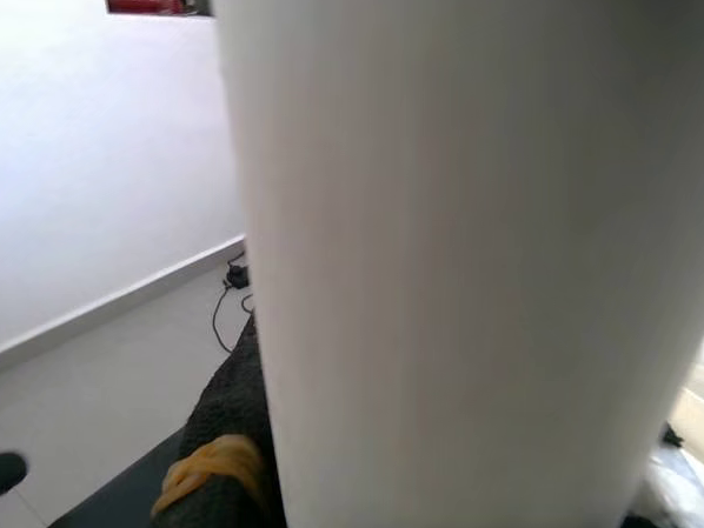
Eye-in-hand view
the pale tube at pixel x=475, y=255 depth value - 5 cm
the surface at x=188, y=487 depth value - 6 cm
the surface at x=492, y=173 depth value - 4 cm
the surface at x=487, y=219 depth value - 5 cm
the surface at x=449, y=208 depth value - 5 cm
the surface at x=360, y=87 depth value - 4 cm
